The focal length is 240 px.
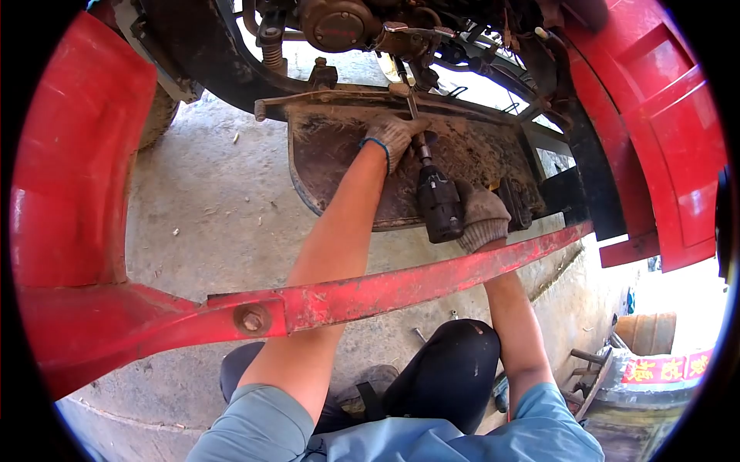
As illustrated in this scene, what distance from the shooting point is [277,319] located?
0.397 ft

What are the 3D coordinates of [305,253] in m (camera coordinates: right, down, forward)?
(-0.085, 0.035, 0.291)

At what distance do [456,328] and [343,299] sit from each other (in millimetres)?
298

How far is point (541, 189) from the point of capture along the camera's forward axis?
54.9 cm

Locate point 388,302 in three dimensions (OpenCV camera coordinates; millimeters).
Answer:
(10, 52, 154)

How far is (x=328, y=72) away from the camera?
0.36m

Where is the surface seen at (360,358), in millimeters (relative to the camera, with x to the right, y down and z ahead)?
(-36, 391, 622)

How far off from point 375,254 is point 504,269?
0.51m

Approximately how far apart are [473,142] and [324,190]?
389mm

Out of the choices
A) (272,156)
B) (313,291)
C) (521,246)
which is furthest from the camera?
(272,156)

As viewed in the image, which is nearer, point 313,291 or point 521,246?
point 313,291

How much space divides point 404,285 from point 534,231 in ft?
3.79

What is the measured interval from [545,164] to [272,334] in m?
1.65

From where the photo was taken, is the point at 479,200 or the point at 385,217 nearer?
the point at 479,200

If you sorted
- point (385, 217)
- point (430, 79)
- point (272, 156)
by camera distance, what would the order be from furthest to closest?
point (272, 156)
point (430, 79)
point (385, 217)

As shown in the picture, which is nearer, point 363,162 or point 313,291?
point 313,291

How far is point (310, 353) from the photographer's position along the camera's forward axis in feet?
0.71

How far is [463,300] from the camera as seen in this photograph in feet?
2.56

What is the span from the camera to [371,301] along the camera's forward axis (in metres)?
0.15

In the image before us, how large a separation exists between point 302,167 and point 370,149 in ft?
0.40

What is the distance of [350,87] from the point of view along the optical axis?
0.43 meters

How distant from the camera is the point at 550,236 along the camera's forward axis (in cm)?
26.4

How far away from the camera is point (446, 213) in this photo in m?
0.35
